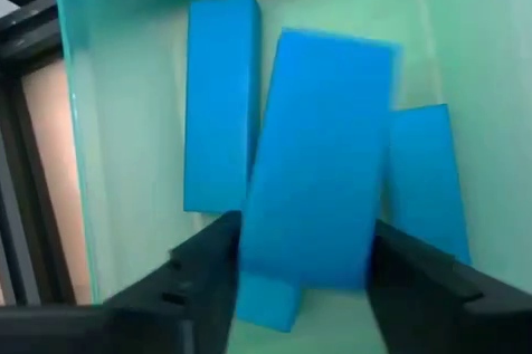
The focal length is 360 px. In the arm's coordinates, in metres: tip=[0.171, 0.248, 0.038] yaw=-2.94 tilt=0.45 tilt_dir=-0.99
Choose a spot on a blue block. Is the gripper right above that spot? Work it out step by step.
Blue block: pixel (320, 159)
Where the gripper would land: (300, 235)
Error right in the picture ≈ 0.007 m
Error up in the picture ≈ 0.020 m
Picture right, in the arm's axes = (cos(yaw), sin(yaw)) = (cos(-2.94), sin(-2.94)) = (-0.980, -0.200)
Picture up, in the arm's axes = (-sin(yaw), cos(yaw)) = (0.200, -0.980)
Move = error right * picture right + error up * picture up = 0.007 * (-0.980, -0.200) + 0.020 * (0.200, -0.980) = (-0.003, -0.021) m
Target = tip + move = (0.171, 0.248) + (-0.003, -0.021) = (0.168, 0.227) m
Length of the move = sqrt((-0.003)^2 + (-0.021)^2) = 0.021 m
Lined up (within 0.02 m)? 0.021 >= 0.02, so no
